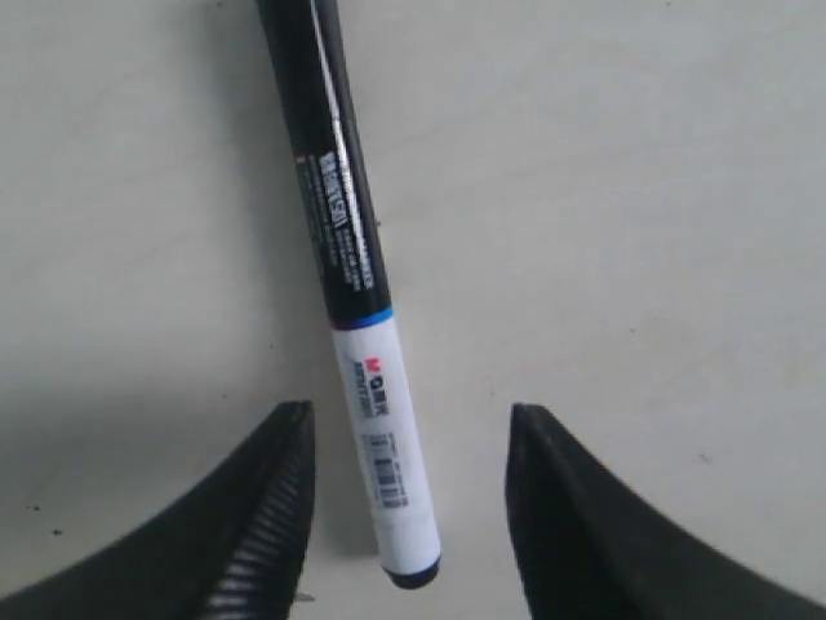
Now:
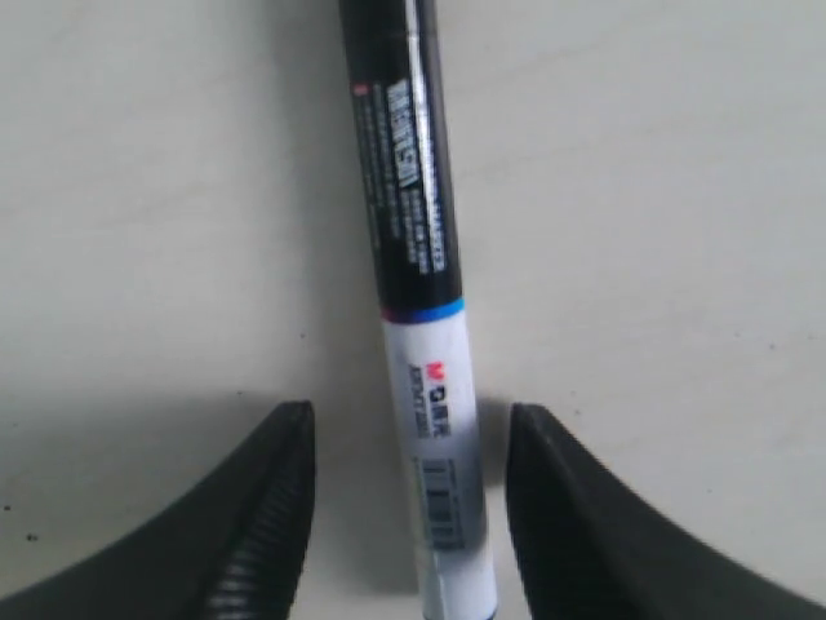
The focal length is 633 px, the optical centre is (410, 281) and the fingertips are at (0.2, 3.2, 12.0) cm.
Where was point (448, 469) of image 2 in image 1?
[390, 441]
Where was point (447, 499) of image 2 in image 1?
[390, 465]
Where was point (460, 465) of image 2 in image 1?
[398, 437]
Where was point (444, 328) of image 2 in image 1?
[378, 331]
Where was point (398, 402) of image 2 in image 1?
[347, 391]
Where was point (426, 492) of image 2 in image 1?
[374, 462]
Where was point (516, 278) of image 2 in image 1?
[433, 289]
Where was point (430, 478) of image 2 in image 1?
[376, 450]
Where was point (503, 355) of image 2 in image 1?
[429, 350]
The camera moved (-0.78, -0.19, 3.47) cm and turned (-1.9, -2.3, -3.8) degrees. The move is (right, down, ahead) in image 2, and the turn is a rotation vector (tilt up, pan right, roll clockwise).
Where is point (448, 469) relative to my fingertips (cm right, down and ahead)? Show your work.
In image 1: (390, 441)
Lens distortion: small
Corrected for the turn = (390, 441) rotated by (1.9, 2.3, 3.8) degrees = (406, 418)
Parallax in y = 418 − 469 = -51 px
Pixels from centre = 418 − 281 = 137 px
Depth = (focal length × move down − pixels from centre × move ahead) / parallax = (633 × (-0.19) − 137 × 3.47) / (-51) = (-120.27 − 475.39) / (-51) = -595.66 / (-51) = 11.7 cm
Right of the camera = (x − centre x) × depth / focal length = (448 − 410) × 11.7 / 633 = 0.7 cm
Down from the camera = (y − centre y) × depth / focal length = (469 − 281) × 11.7 / 633 = 3.5 cm
Offset = (right, down, depth) − fingertips = (0.7, 3.5, 11.7) − (0.2, 3.2, 12.0) = (0.5, 0.3, -0.3) cm
Between the fingers? yes
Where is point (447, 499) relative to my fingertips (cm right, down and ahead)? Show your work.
In image 1: (390, 465)
Lens distortion: small
Corrected for the turn = (390, 465) rotated by (1.9, 2.3, 3.8) degrees = (404, 441)
Parallax in y = 441 − 499 = -58 px
Pixels from centre = 441 − 281 = 160 px
Depth = (focal length × move down − pixels from centre × move ahead) / parallax = (633 × (-0.19) − 160 × 3.47) / (-58) = (-120.27 − 555.2) / (-58) = -675.47 / (-58) = 11.6 cm
Right of the camera = (x − centre x) × depth / focal length = (447 − 410) × 11.6 / 633 = 0.7 cm
Down from the camera = (y − centre y) × depth / focal length = (499 − 281) × 11.6 / 633 = 4.0 cm
Offset = (right, down, depth) − fingertips = (0.7, 4.0, 11.6) − (0.2, 3.2, 12.0) = (0.5, 0.8, -0.4) cm
Between the fingers? yes
